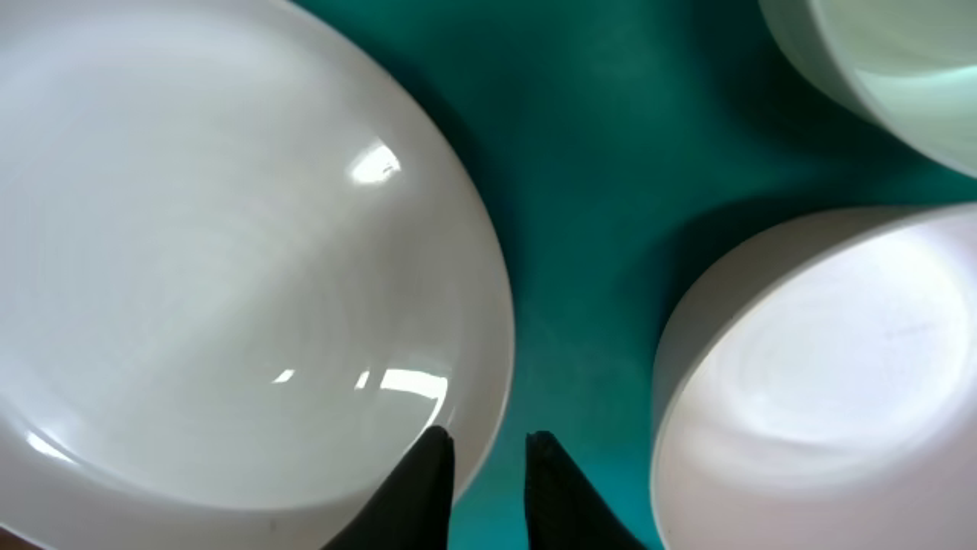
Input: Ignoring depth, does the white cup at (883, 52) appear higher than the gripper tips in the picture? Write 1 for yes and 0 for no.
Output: 1
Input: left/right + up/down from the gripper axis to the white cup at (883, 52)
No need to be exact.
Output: right 10 centimeters, up 7 centimeters
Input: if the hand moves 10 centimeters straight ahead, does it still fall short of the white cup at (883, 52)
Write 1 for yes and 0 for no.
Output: 0
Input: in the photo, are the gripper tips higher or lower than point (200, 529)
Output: higher
